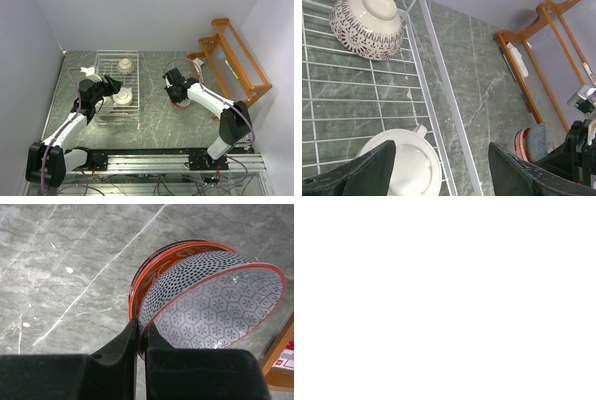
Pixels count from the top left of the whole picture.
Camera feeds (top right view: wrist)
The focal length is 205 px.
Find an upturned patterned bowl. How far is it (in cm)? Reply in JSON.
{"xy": [366, 23], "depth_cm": 27.9}
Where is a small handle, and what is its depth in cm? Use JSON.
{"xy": [421, 131], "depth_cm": 27.6}
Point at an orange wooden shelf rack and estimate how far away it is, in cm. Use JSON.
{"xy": [532, 56], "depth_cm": 72.2}
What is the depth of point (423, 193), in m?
0.230
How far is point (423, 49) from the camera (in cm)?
45.8
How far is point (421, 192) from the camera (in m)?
0.228
